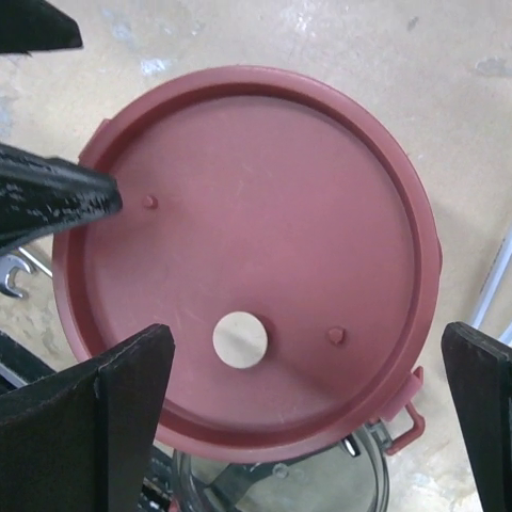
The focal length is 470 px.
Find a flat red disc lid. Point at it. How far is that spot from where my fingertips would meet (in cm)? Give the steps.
Where the fingertips would meet: pixel (307, 344), depth ~ 14.8 cm
Flat red disc lid: pixel (248, 256), depth ~ 18.0 cm
Forward = object depth - fingertip depth = 18.0 - 14.8 = 3.2 cm
Right of the fingertips ~ -2.4 cm
Down from the fingertips ~ -2.8 cm
Straight-line distance = sqrt(forward**2 + right**2 + down**2) = sqrt(3.2**2 + (-2.4)**2 + (-2.8)**2) = 4.9 cm
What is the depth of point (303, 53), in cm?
33.0
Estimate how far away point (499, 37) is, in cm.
31.0
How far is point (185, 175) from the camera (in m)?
0.183
